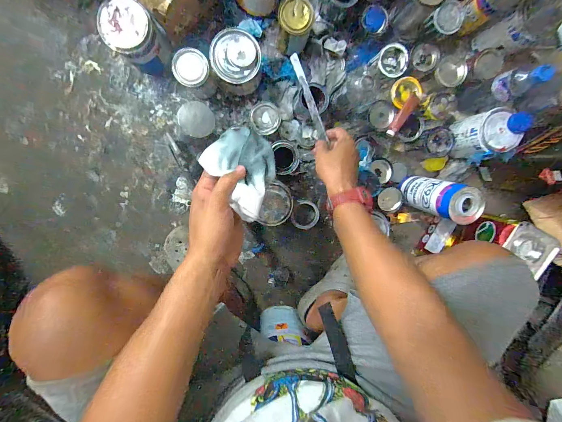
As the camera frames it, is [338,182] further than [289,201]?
No

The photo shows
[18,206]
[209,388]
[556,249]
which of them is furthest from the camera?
[18,206]

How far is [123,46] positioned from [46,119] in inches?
12.20

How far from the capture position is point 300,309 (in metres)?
0.741

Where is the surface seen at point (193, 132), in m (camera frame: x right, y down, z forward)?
(-0.188, -0.169, 0.581)

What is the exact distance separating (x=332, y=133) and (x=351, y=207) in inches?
6.96

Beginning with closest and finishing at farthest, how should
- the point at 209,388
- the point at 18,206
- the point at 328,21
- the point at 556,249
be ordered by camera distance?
1. the point at 209,388
2. the point at 556,249
3. the point at 328,21
4. the point at 18,206

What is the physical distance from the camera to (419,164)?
779 mm

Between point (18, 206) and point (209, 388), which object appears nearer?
point (209, 388)

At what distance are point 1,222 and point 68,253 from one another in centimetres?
17.6

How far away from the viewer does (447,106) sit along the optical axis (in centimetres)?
66.5

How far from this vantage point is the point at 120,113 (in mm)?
677

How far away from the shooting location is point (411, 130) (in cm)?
72.6

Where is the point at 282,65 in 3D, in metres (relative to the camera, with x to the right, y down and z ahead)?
(0.005, -0.362, 0.673)

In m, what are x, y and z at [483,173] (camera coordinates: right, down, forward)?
(0.516, -0.097, 0.691)

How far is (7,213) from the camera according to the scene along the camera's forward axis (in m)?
0.696

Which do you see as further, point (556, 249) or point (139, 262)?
point (139, 262)

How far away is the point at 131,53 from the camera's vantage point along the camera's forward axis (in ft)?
1.823

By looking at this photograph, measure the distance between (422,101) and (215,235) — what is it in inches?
24.91

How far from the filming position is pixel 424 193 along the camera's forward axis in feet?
2.102

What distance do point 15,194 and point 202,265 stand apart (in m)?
0.715

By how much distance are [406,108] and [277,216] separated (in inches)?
15.49

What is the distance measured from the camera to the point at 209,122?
0.604m
